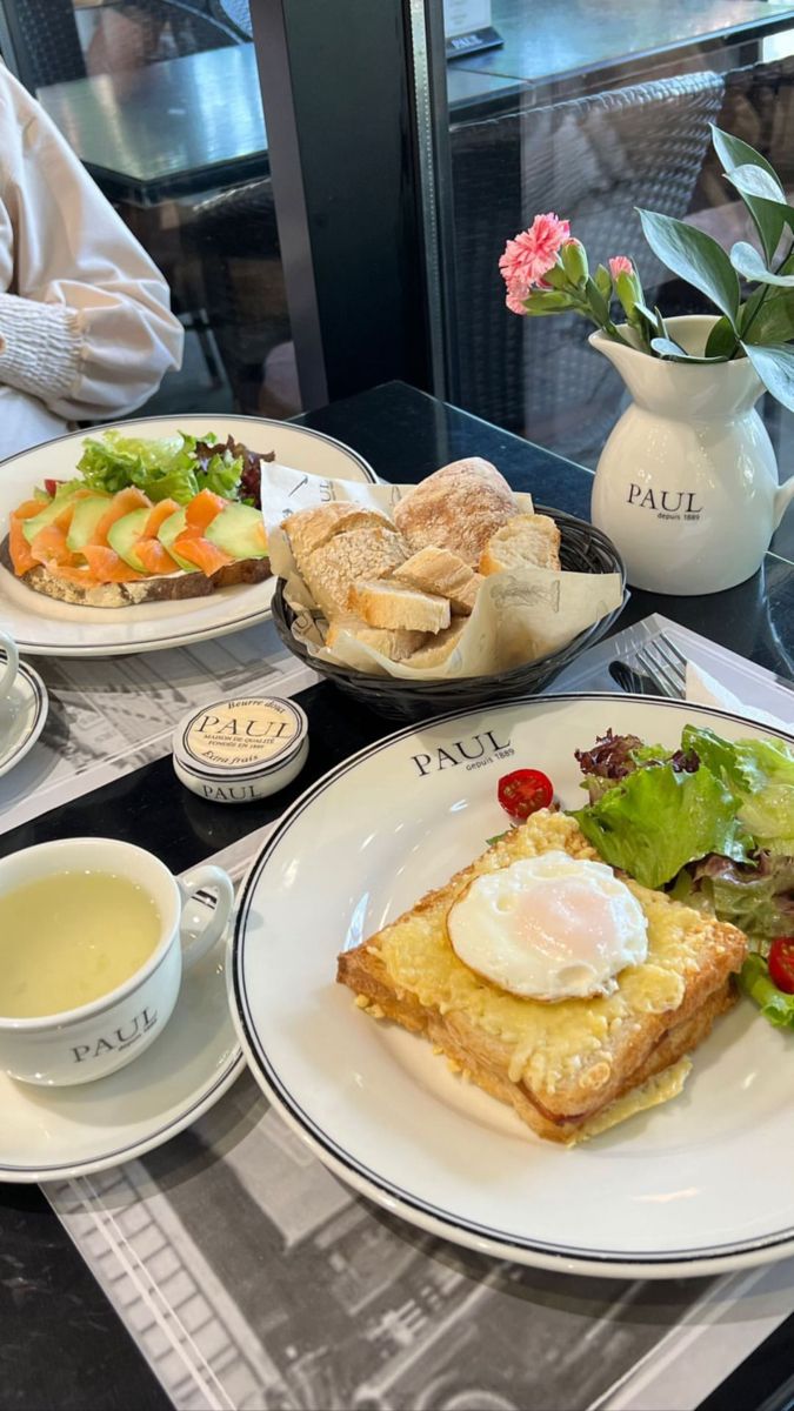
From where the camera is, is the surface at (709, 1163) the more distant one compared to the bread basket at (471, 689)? nope
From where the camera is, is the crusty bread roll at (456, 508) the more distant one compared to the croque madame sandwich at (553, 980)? yep
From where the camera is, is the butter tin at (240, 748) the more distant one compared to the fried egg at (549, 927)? yep
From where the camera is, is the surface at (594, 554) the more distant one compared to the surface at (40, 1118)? yep
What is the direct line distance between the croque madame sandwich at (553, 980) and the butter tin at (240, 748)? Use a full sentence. distance from the croque madame sandwich at (553, 980) to the butter tin at (240, 748) is roughly 0.244 meters
